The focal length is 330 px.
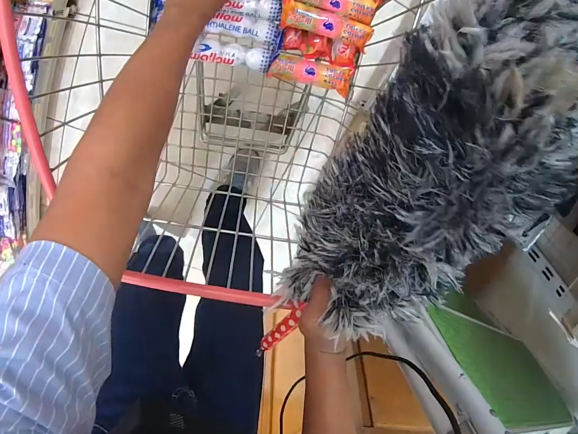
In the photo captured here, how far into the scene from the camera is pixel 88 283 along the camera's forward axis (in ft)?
0.499

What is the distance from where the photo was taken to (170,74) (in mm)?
259

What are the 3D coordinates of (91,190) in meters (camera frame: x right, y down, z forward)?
(-0.117, -0.017, 0.172)

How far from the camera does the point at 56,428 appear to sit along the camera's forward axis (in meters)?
0.103

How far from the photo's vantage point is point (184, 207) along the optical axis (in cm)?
84.0

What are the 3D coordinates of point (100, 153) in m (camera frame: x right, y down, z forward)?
(-0.117, -0.041, 0.181)

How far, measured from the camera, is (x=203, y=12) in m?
0.324

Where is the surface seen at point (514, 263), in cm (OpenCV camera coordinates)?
(54.7, 10.2, 64.9)

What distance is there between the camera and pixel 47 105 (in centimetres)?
76.8

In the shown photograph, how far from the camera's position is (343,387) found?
0.307m

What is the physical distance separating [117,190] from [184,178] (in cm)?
75.2

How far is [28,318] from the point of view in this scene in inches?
4.70

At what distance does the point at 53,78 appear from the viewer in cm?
73.4

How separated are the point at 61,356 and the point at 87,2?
103.2 cm
